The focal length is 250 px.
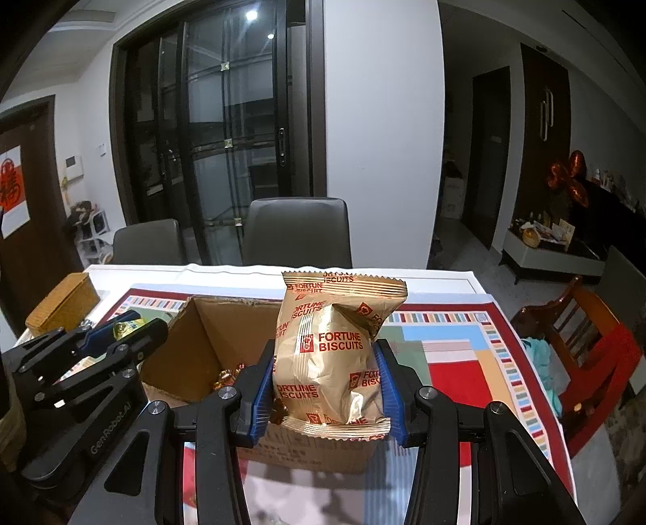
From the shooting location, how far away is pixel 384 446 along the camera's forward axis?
0.262m

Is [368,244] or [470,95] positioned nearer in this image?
[368,244]

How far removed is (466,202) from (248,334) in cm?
341.4

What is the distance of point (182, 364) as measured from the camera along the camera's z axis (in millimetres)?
258

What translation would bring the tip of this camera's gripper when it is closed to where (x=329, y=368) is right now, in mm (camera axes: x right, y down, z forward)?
(0, -3, -42)

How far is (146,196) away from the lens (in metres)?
1.581

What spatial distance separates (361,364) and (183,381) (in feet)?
0.879

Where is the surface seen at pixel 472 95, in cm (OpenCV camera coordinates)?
(185.8, -233.3, 212.3)

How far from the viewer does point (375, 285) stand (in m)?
0.106

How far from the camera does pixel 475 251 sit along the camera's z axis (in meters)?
2.331

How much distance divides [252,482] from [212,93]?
168.1 centimetres

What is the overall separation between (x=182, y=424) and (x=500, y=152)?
2.989m

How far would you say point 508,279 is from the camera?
73.39 inches

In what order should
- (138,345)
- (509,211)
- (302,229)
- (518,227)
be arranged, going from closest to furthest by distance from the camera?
(138,345)
(302,229)
(518,227)
(509,211)

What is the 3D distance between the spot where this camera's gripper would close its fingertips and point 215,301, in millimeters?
214

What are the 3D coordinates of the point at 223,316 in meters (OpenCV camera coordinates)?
(-0.133, 0.049, 0.300)

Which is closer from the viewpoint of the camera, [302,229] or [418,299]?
[418,299]

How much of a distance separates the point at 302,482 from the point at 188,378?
19.3cm

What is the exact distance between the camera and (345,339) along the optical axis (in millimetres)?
93

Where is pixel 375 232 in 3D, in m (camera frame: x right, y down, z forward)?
(0.267, -0.254, 1.332)

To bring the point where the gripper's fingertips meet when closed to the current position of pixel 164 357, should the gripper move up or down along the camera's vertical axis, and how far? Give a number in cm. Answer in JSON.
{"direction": "down", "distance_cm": 5.1}

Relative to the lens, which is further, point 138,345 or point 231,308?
point 231,308

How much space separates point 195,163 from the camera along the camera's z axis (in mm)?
1305

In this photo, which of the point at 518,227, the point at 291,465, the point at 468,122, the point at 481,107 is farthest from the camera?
the point at 468,122

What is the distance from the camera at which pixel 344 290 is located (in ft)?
0.353

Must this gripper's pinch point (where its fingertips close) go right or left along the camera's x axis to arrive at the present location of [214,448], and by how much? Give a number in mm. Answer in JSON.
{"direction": "left", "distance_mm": 30}

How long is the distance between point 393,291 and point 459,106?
3.752 m
